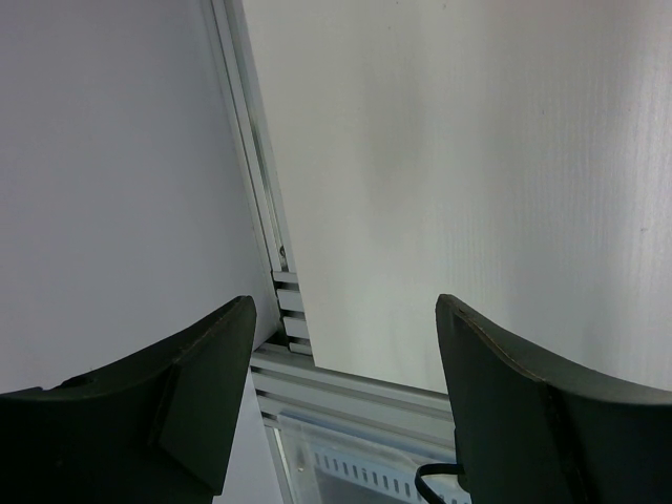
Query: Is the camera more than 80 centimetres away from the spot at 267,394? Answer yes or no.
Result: no
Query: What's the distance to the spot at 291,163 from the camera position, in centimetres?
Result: 30.3
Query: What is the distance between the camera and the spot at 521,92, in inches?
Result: 8.5
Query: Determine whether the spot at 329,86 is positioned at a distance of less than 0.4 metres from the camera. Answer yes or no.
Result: yes
